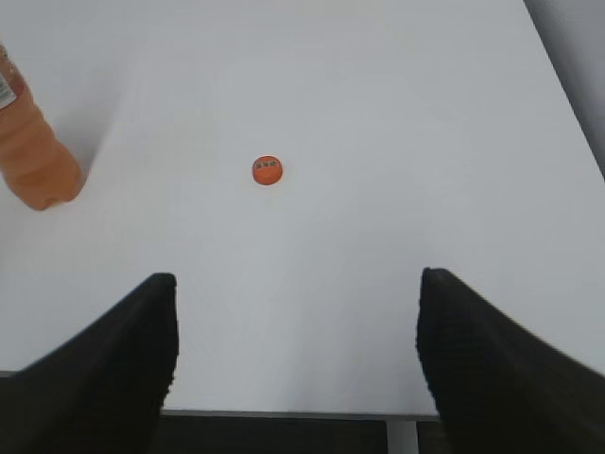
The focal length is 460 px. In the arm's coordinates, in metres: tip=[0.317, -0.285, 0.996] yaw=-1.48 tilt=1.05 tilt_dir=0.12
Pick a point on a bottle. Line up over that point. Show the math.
Bottle: at (39, 167)
Where the gripper would land: (310, 453)
Offset right in the image ≈ -0.237 m
Offset up in the image ≈ 0.227 m
Image right, in the arm's axes = (cos(yaw), sin(yaw)) = (cos(-1.48), sin(-1.48)) = (0.091, -0.996)
Image up, in the arm's axes = (-sin(yaw), cos(yaw)) = (0.996, 0.091)
Move = offset right × image right + offset up × image up = -0.237 × (0.091, -0.996) + 0.227 × (0.996, 0.091) = (0.205, 0.257) m
Goal = tip + move = (0.317, -0.285) + (0.205, 0.257) = (0.522, -0.028) m
Distance to move = √(0.205² + 0.257²) = 0.329 m
Already lined up (within 0.02 m)? 0.329 ≥ 0.02, so no
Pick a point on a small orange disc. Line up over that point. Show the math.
Small orange disc: at (267, 169)
Where the gripper would land: (310, 453)
Offset right in the image ≈ -0.036 m
Offset up in the image ≈ 0.244 m
Image right, in the arm's axes = (cos(yaw), sin(yaw)) = (cos(-1.48), sin(-1.48)) = (0.091, -0.996)
Image up, in the arm's axes = (-sin(yaw), cos(yaw)) = (0.996, 0.091)
Move = offset right × image right + offset up × image up = -0.036 × (0.091, -0.996) + 0.244 × (0.996, 0.091) = (0.240, 0.058) m
Goal = tip + move = (0.317, -0.285) + (0.240, 0.058) = (0.557, -0.227) m
Distance to move = √(0.240² + 0.058²) = 0.247 m
Already lined up (within 0.02 m)? 0.247 ≥ 0.02, so no
